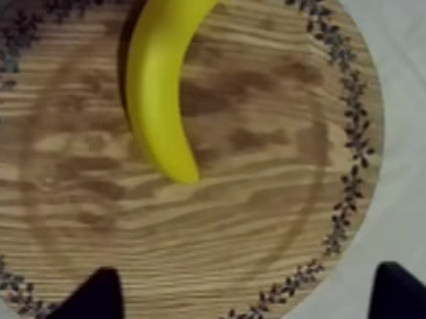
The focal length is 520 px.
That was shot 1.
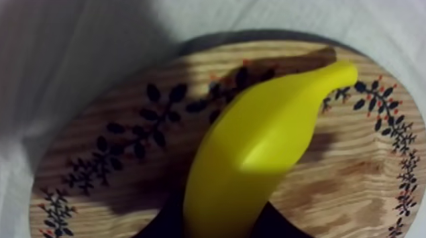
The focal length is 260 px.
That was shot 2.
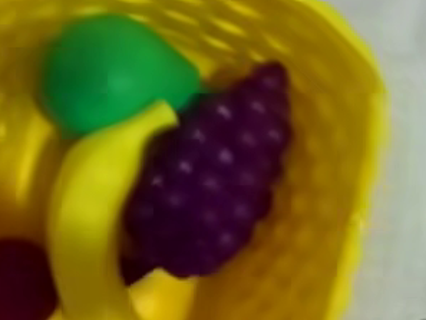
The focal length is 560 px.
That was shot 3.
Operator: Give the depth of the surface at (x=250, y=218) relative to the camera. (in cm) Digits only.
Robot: 25.1
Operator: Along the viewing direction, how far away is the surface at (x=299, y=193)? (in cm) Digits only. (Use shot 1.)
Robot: 39.2
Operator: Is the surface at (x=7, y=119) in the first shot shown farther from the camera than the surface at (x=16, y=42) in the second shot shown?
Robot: yes
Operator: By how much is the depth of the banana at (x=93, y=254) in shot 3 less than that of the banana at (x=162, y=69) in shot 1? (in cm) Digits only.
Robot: 5.0
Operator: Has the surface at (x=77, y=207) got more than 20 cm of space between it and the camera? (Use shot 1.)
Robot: yes
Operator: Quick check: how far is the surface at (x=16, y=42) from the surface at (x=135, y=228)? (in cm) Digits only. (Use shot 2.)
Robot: 12.2
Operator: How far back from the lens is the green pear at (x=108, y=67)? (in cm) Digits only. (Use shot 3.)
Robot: 23.8
